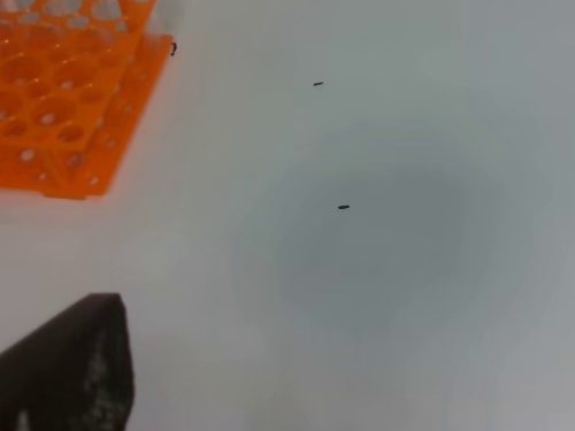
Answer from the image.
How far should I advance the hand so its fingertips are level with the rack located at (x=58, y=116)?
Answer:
about 13.1 inches
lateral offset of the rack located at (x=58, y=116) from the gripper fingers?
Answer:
8.0 inches to the left
